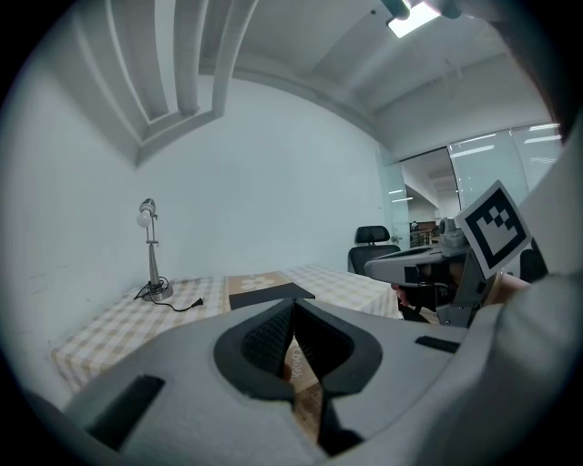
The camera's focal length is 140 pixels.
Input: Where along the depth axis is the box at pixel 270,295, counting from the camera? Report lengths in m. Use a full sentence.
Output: The range from the camera to the box at pixel 270,295 is 0.347m.
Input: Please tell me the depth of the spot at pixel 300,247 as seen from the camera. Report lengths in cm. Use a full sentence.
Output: The camera sees the spot at pixel 300,247 at a depth of 101.4cm.
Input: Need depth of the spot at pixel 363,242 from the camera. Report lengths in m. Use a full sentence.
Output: The depth of the spot at pixel 363,242 is 1.322m.
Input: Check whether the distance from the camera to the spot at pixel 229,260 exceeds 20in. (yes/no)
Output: yes
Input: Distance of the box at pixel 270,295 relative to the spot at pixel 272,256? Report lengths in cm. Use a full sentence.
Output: The segment joining the spot at pixel 272,256 and the box at pixel 270,295 has a length of 57.1cm.
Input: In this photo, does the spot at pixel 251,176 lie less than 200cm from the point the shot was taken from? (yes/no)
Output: yes
